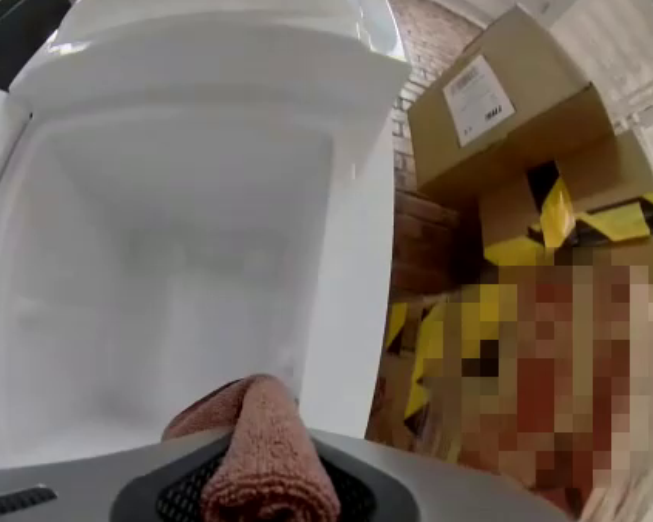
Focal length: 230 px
Query: Determine whether point [70, 422] is positioned farther from the camera than the cloth at [260, 502].
Result: Yes.
Query: Find the real distance, not the image one, between the cloth at [260, 502] and point [64, 291]. Answer in m.
Result: Approx. 0.25 metres.
Query: In terms of depth, which comes first from the camera: point [378, 195] or point [257, 260]?
Result: Point [378, 195].
Query: what is distance of point [142, 403] to the camera
Answer in m.
Result: Approx. 0.19 metres.
Query: is point [64, 291] closer than 0.3 metres to the camera
Result: Yes.
Query: Is the distance from the camera to point [260, 220] smaller than the distance from the camera to point [311, 348]?
Result: No.
Query: Determine the distance from point [257, 260] to point [142, 403]. Answer in m.
Result: Approx. 0.24 metres.
